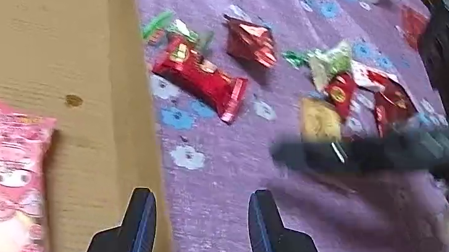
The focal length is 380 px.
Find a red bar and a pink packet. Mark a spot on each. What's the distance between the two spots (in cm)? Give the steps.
Red bar: at (200, 79), depth ≈ 26.3 cm
Pink packet: at (15, 183), depth ≈ 15.1 cm
Difference in the image plane ≈ 9.7 cm
Depth difference = 26.3 - 15.1 = 11.2 cm
Total distance = sqrt(difference in the image plane^2 + depth difference^2) = sqrt(9.7^2 + 11.2^2) = 14.8 cm
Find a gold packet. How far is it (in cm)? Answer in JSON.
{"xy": [320, 119], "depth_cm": 30.4}
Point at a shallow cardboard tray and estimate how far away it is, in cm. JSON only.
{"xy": [130, 29], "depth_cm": 24.2}
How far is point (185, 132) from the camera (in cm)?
24.8
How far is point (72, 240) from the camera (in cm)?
16.7
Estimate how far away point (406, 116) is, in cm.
37.0
